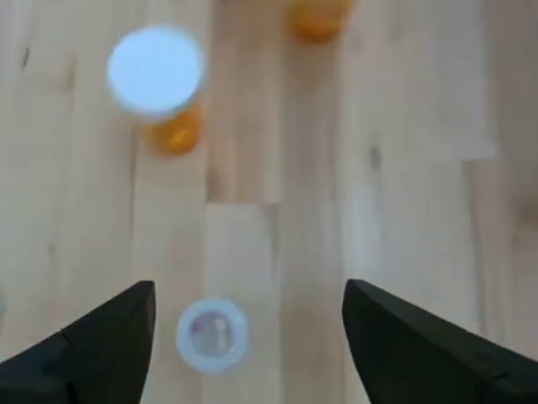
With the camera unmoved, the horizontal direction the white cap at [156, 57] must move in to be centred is right.
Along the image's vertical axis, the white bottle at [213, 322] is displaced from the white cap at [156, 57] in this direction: down.
